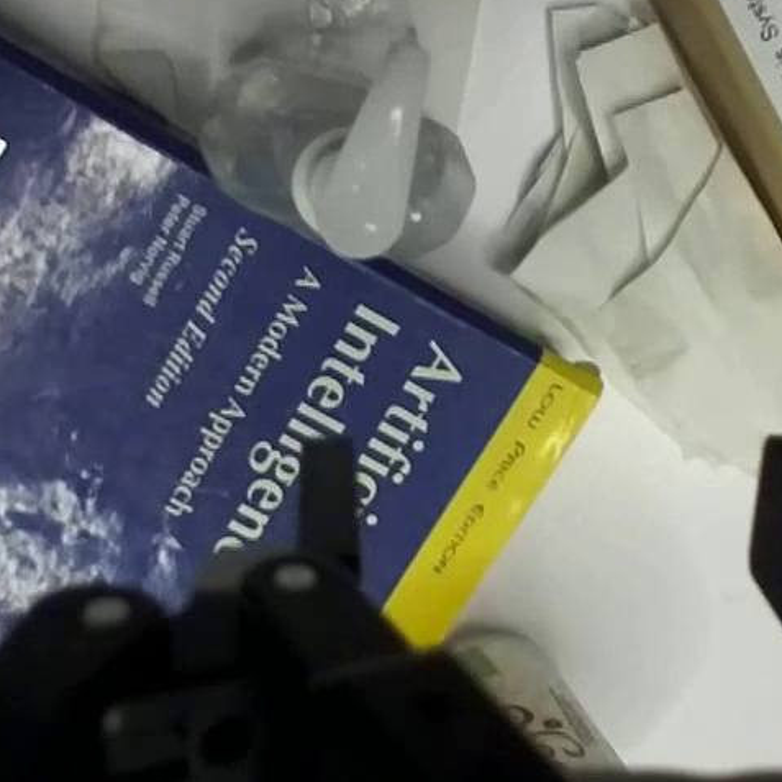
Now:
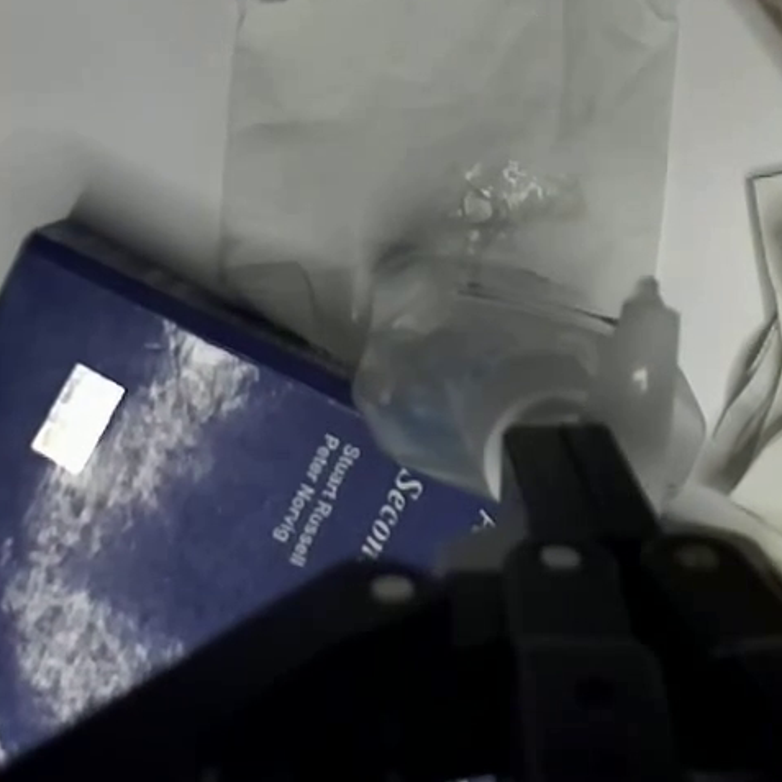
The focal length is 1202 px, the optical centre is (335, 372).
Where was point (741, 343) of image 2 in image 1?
[534, 148]
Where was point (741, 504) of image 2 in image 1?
[522, 284]
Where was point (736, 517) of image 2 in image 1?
[518, 297]
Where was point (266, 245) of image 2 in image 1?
[135, 33]
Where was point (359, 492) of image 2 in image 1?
[204, 246]
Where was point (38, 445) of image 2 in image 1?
out of view
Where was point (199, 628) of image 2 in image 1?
[62, 358]
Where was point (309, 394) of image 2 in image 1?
[165, 159]
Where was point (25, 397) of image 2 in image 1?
out of view
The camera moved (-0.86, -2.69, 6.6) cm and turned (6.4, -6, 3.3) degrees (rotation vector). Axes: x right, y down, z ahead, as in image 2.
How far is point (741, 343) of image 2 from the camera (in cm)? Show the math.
Same point in image 1: (534, 148)
Lens distortion: small
With the camera's turn undone = (534, 148) rotated by (-6.4, 6, -3.3) degrees = (652, 266)
Disparity in x = 652 - 741 = -89 px
Pixels from centre = 652 - 335 = 317 px
Depth = (focal length * move right - pixels from centre * move ahead) / disparity = (1202 * (-0.86) - 317 * 6.6) / (-89) = (-1033.72 - 2092.2) / (-89) = -3125.92 / (-89) = 35.1 cm
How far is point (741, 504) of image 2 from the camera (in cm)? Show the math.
Same point in image 1: (522, 284)
Lens distortion: small
With the camera's turn undone = (522, 284) rotated by (-6.4, 6, -3.3) degrees = (651, 404)
Disparity in y = 404 - 504 = -100 px
Pixels from centre = 404 - 372 = 32 px
Depth = (focal length * move down - pixels from centre * move ahead) / disparity = (1202 * (-2.69) - 32 * 6.6) / (-100) = (-3233.38 - 211.2) / (-100) = -3444.58 / (-100) = 34.4 cm
